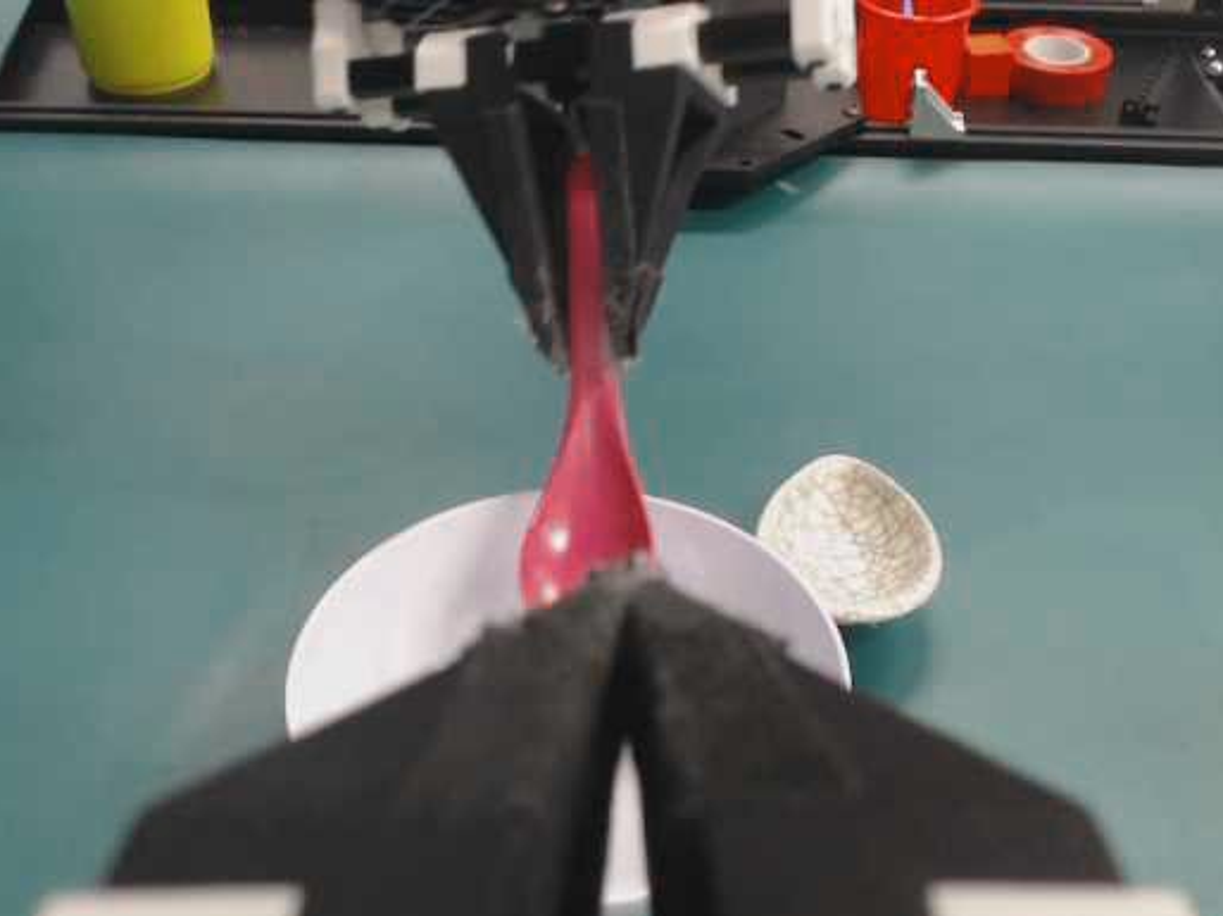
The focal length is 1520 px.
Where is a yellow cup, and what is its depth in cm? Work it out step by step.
Pixel: (141, 39)
Edges: (77, 51), (215, 51)
Apparent size = 215 − 77 = 138 px
True size ≈ 7.1 cm
Distance from the camera = focal length × true size / apparent size = 1520 × 7.1 / 138 = 78.2 cm
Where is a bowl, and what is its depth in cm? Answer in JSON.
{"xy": [403, 655], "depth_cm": 46.3}
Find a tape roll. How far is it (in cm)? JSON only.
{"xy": [1057, 53], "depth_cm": 83.7}
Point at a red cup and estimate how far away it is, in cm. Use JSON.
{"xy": [914, 48], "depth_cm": 77.9}
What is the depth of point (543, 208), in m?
0.348
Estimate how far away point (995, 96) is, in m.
0.828
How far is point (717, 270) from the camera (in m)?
0.689
